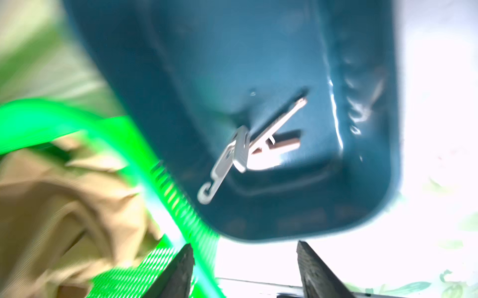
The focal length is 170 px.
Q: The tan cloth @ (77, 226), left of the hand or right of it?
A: Going by the photo, left.
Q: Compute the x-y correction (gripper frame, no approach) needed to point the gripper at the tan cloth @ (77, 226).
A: It's 22 cm to the left and 9 cm down in the gripper's frame.
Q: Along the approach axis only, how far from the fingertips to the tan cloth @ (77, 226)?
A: Approx. 9 cm.
